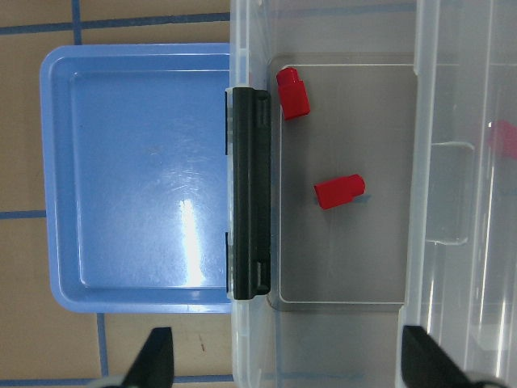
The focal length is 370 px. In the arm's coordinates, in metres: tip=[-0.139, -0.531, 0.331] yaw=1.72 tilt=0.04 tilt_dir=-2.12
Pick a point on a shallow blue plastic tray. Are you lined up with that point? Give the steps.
Shallow blue plastic tray: pixel (133, 113)
Where the gripper would land: (277, 219)
Gap right in the image ≈ -0.186 m
Gap up in the image ≈ 0.138 m
Image right, in the arm's axes = (cos(yaw), sin(yaw)) = (cos(1.72), sin(1.72)) = (-0.149, 0.989)
Image up, in the arm's axes = (-sin(yaw), cos(yaw)) = (-0.989, -0.149)
Move = gap right × image right + gap up × image up = -0.186 × (-0.149, 0.989) + 0.138 × (-0.989, -0.149) = (-0.109, -0.205) m
Target = tip + move = (-0.139, -0.531) + (-0.109, -0.205) = (-0.248, -0.736) m
Distance to move = √((-0.109)² + (-0.205)²) = 0.232 m
Lined up (within 0.02 m)? 0.232 ≥ 0.02, so no
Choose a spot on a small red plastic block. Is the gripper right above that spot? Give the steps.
Small red plastic block: pixel (292, 86)
Where the gripper would land: (277, 219)
Gap right in the image ≈ 0.016 m
Gap up in the image ≈ 0.161 m
Image right, in the arm's axes = (cos(yaw), sin(yaw)) = (cos(1.72), sin(1.72)) = (-0.149, 0.989)
Image up, in the arm's axes = (-sin(yaw), cos(yaw)) = (-0.989, -0.149)
Move = gap right × image right + gap up × image up = 0.016 × (-0.149, 0.989) + 0.161 × (-0.989, -0.149) = (-0.162, -0.008) m
Target = tip + move = (-0.139, -0.531) + (-0.162, -0.008) = (-0.301, -0.539) m
Distance to move = √((-0.162)² + (-0.008)²) = 0.162 m
Lined up (within 0.02 m)? 0.162 ≥ 0.02, so no
